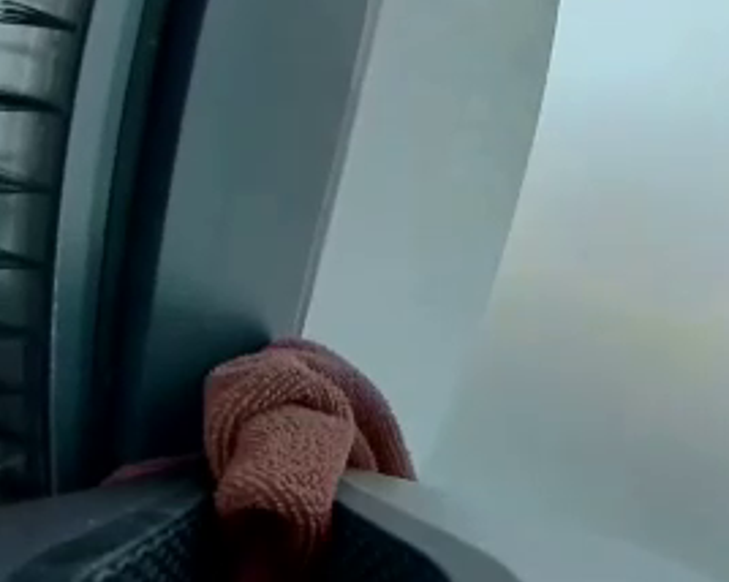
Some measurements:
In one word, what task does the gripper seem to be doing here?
Wiping
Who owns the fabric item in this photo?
I can't tell who owns it from the photo.
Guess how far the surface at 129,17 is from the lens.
5.6 centimeters.
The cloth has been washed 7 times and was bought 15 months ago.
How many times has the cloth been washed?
7 times
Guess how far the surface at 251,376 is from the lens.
9.4 centimeters.
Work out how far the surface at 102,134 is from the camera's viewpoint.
6.1 centimeters.
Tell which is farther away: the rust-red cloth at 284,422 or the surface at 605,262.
The surface at 605,262.
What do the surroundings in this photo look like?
It's a close-up among smooth grey and white panels, with a ribbed dark part on the left and a pale, blurry area on the right.
